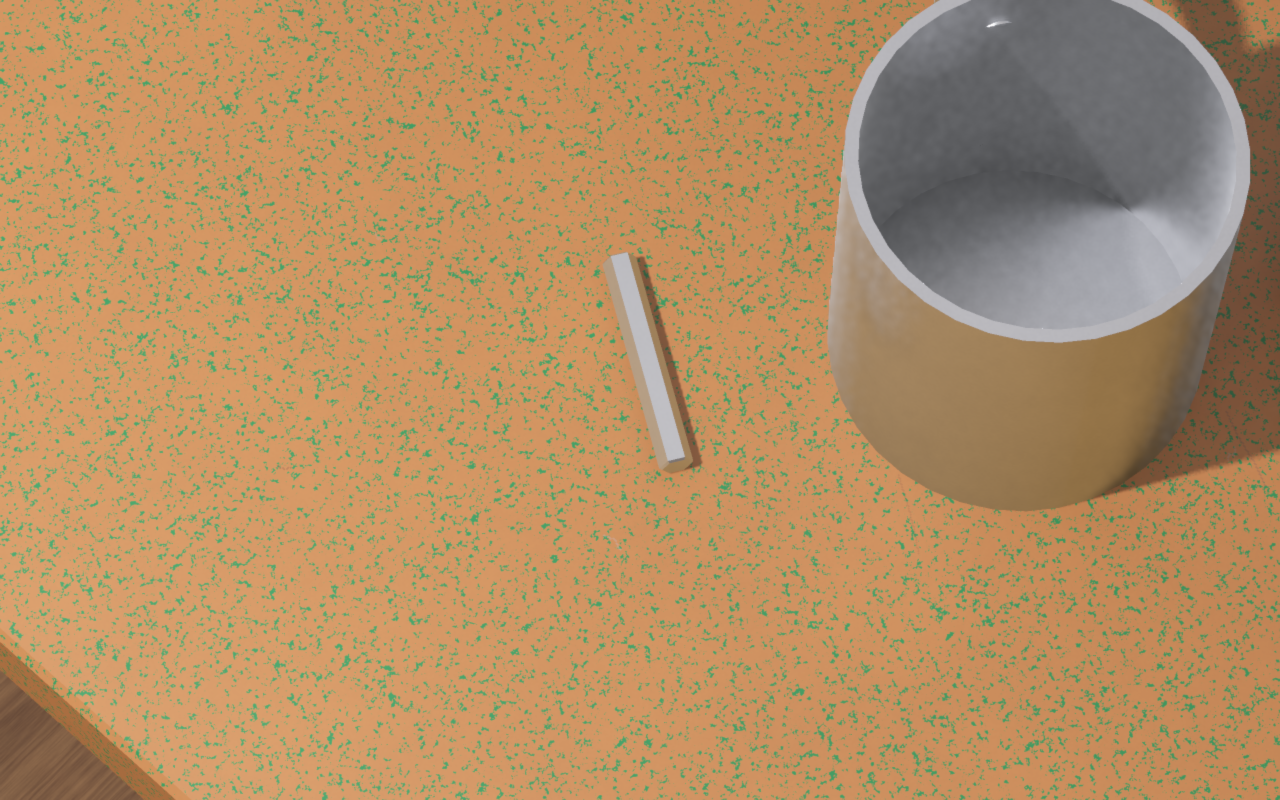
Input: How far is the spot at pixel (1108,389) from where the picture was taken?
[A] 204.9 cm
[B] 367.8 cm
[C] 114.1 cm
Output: C
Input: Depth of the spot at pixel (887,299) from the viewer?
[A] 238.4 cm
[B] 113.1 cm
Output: B
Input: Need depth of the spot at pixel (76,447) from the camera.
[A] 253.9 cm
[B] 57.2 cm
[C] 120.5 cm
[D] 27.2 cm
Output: C
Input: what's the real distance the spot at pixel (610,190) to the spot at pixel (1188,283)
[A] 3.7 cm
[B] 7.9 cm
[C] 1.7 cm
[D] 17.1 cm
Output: D
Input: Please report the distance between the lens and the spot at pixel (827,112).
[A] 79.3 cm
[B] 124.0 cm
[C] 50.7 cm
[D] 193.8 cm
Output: B
